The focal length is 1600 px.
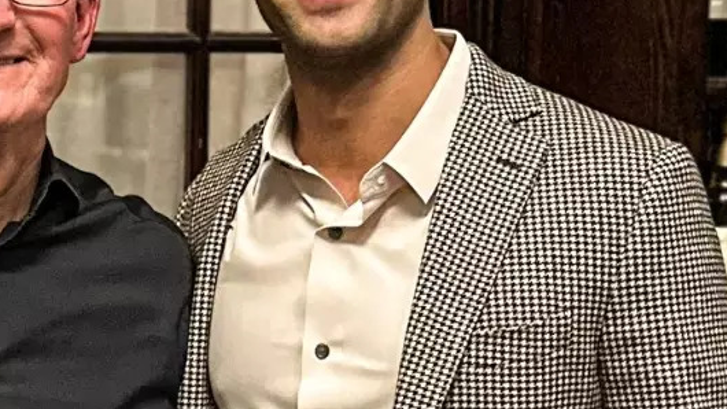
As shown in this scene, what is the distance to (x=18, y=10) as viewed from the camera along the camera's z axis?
1.45 metres

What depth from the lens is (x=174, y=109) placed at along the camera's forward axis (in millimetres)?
2276

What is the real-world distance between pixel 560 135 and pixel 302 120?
0.26 metres

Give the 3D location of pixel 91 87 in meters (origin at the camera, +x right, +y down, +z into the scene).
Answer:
(-0.38, -0.16, 2.21)

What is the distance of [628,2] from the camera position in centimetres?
228

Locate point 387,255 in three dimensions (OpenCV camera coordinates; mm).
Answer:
(23, 51, 1594)

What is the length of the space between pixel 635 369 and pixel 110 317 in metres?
0.51

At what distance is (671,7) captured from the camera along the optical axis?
87.7 inches

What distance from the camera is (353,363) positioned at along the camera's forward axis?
1.57 m

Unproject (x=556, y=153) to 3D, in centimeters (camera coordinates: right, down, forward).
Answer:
(19, -5, 160)

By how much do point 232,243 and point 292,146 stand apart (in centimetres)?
12

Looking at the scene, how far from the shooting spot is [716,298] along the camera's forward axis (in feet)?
5.18

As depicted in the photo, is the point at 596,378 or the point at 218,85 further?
the point at 218,85

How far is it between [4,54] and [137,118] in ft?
2.63

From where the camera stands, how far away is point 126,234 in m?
1.64

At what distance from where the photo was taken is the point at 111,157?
2.23 m

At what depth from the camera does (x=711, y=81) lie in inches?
89.6

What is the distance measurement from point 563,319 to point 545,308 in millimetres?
20

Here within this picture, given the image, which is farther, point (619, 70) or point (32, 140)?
point (619, 70)

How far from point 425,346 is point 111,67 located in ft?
2.87

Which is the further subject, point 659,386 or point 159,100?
point 159,100
